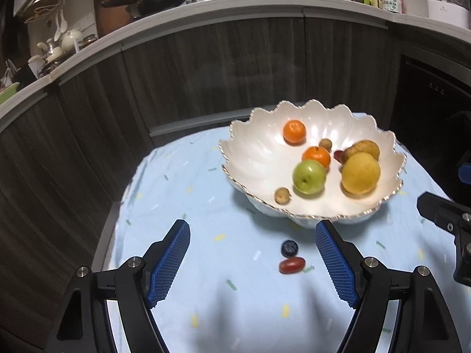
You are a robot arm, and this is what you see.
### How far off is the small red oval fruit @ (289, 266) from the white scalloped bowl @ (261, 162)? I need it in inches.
about 7.5 in

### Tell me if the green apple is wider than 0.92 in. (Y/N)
Y

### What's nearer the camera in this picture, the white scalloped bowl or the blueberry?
the blueberry

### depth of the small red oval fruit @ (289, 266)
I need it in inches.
about 7.8 in

